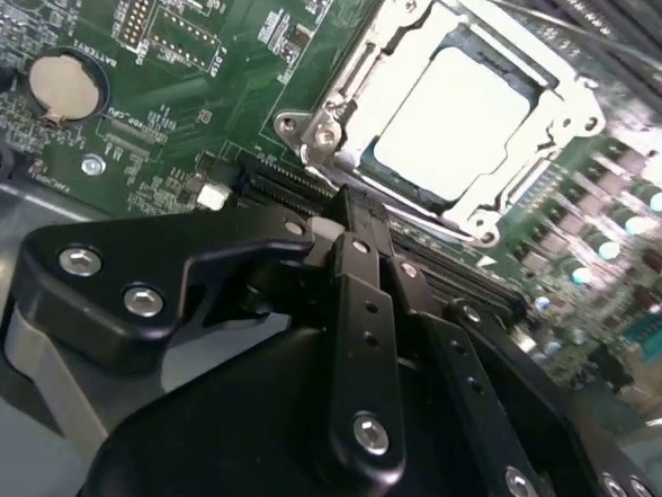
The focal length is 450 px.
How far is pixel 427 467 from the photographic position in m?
0.072

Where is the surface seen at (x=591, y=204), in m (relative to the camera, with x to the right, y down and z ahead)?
(0.103, -0.017, 0.175)

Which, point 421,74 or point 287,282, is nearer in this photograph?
point 287,282

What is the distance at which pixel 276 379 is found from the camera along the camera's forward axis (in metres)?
0.075

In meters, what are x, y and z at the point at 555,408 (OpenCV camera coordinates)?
(0.049, 0.035, 0.098)

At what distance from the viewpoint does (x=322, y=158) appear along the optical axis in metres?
0.158

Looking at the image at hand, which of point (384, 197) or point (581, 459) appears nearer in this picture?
point (581, 459)

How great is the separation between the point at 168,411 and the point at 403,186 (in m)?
0.126

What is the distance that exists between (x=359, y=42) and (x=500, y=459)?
120 millimetres

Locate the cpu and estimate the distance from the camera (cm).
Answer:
(452, 111), 14.8 cm

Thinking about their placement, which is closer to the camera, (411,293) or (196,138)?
(411,293)

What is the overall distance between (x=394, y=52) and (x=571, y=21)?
0.059 m

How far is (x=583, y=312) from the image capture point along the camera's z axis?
0.218 metres

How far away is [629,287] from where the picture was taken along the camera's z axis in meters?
0.211

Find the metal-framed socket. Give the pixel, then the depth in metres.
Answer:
(350,96), 0.144 metres

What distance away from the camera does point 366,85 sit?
14.3 cm

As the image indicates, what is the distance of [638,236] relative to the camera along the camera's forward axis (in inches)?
7.63

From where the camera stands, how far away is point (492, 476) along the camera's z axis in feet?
0.218

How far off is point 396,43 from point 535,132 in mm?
60

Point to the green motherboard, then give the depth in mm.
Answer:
(194,72), 142 mm
